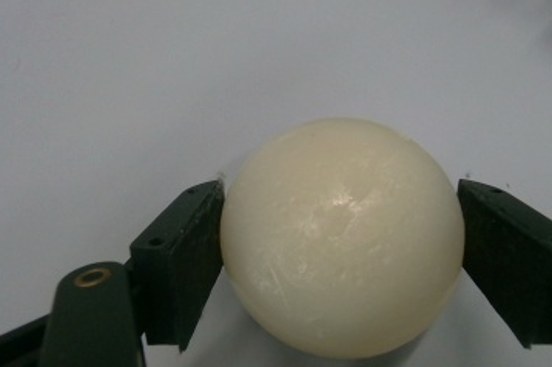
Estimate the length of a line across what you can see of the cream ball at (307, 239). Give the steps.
Physical size: about 5.9 cm
Endpoints: (221, 239), (463, 239)
Size in pixels = 463 - 221 = 242 px
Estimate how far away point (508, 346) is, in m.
0.104
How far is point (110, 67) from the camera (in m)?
0.156
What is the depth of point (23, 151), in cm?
13.7
